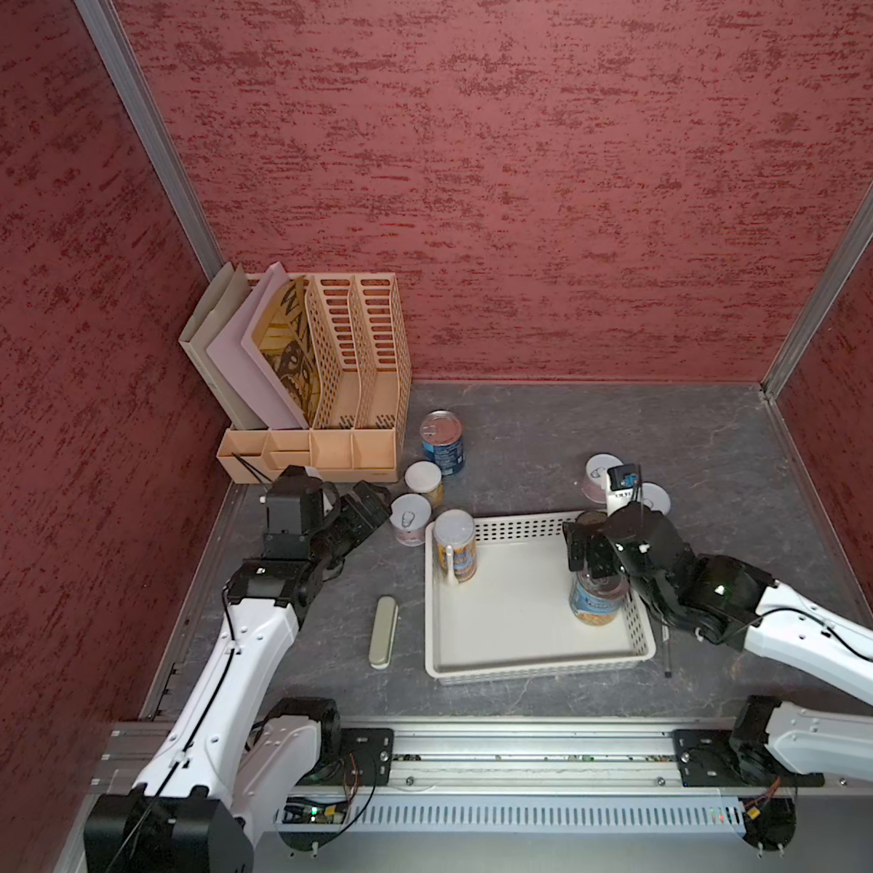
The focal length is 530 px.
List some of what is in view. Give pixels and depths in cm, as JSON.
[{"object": "tall yellow can white lid", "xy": [454, 527], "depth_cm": 83.4}, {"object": "beige folder", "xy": [231, 284], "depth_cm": 96.6}, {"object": "pink folder", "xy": [238, 351], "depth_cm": 88.1}, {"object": "yellow black patterned magazine", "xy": [289, 340], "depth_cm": 101.4}, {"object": "beige oblong case", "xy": [387, 610], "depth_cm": 85.7}, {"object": "aluminium front rail", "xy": [468, 758], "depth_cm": 76.6}]
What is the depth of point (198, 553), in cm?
100.1
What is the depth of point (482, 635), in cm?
86.4
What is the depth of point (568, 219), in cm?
95.2
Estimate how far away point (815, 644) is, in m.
0.48
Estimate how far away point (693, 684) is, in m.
0.82
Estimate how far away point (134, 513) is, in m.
0.82
